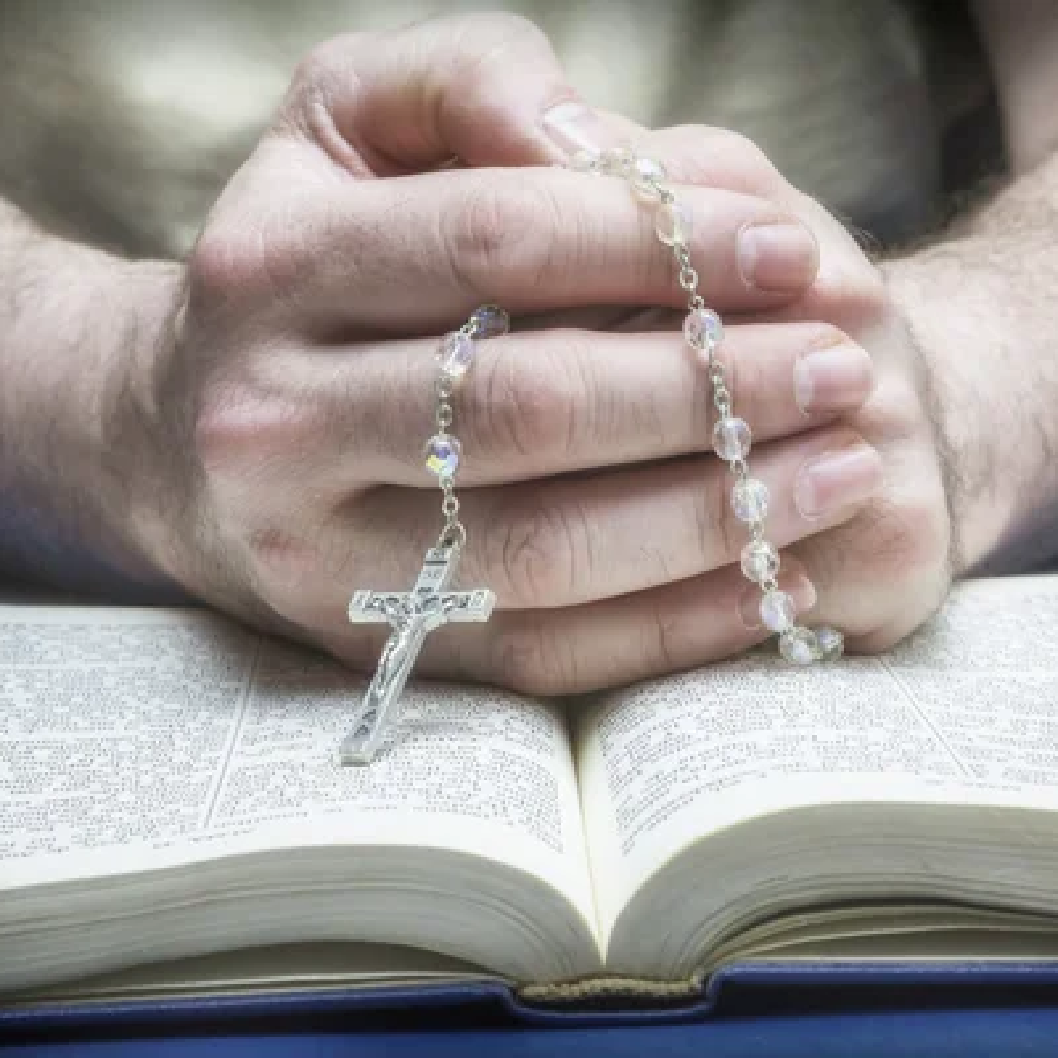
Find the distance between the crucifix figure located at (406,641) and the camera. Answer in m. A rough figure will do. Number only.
0.30
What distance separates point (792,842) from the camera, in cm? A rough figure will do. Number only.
27
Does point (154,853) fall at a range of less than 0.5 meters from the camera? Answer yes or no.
Yes
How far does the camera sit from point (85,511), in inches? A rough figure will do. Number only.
15
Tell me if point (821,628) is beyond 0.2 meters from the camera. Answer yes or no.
Yes
